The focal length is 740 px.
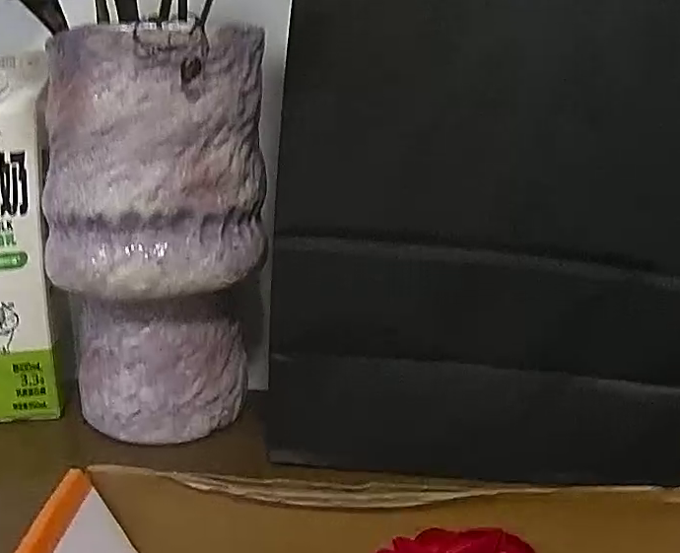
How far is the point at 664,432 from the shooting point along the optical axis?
379mm

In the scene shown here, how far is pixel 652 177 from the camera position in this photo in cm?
35.1

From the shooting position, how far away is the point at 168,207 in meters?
0.378

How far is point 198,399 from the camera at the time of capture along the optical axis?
42.8cm

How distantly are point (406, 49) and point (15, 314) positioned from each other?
0.282 m

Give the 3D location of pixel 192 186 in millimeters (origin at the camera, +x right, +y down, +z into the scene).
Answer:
(-78, -49, 383)

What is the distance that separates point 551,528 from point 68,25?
1.176 ft

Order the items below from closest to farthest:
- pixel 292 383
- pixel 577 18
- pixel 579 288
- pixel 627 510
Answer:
pixel 627 510 → pixel 577 18 → pixel 579 288 → pixel 292 383

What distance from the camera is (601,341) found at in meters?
0.376

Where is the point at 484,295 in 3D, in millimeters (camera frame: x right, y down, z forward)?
(75, 9, 381)

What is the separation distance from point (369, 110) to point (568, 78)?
0.101 meters

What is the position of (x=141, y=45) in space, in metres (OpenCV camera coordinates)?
(-0.101, -0.119, 0.354)

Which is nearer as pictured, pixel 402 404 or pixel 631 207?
pixel 631 207

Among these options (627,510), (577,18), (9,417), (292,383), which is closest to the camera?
(627,510)

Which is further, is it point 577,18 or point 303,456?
point 303,456

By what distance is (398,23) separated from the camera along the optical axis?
0.358 m

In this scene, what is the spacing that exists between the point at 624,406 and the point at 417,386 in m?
0.116

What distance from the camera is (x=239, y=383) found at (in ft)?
1.511

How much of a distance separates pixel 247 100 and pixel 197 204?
6.5 centimetres

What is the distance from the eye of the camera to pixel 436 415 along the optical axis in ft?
1.300

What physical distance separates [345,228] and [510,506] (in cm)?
17.7

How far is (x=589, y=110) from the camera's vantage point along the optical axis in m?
0.352

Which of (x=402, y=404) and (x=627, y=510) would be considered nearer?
(x=627, y=510)
